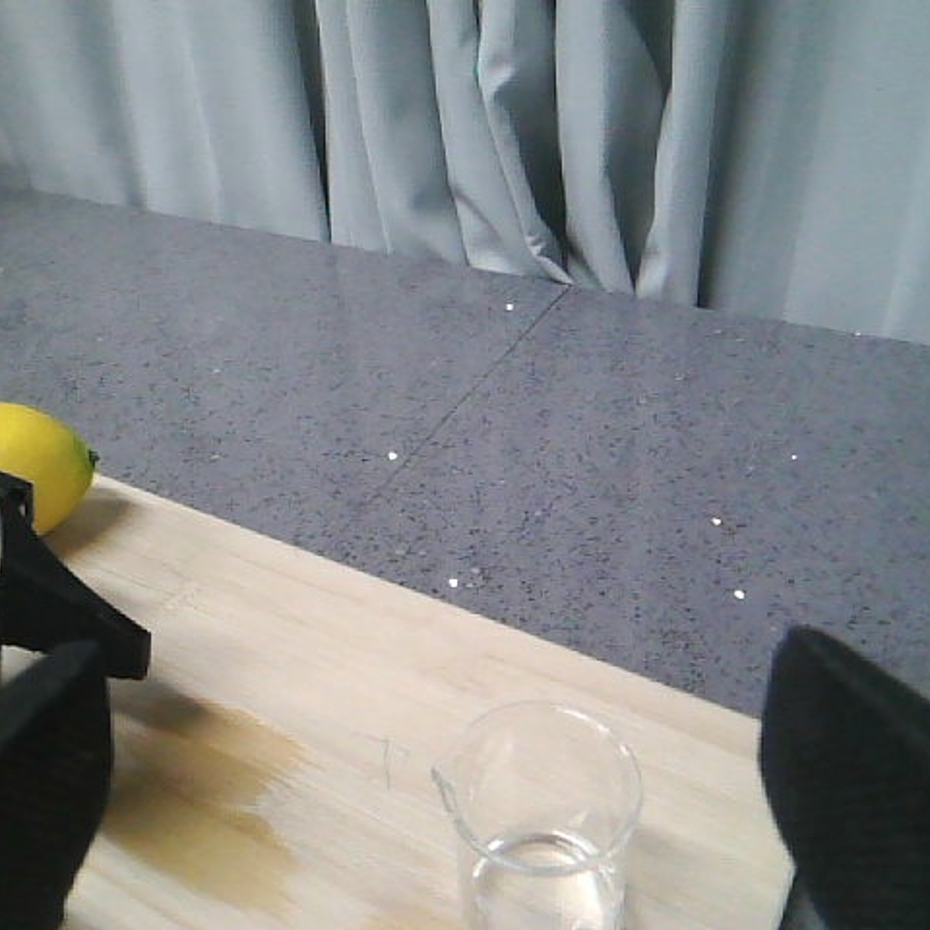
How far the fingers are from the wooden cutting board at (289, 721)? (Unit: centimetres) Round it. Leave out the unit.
23
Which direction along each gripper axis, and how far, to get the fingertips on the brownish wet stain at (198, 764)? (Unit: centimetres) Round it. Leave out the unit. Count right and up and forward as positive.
-8, -14, 16
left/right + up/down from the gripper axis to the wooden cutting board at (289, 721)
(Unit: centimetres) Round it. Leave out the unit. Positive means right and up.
-5, -14
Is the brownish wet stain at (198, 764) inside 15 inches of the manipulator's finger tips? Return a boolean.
True
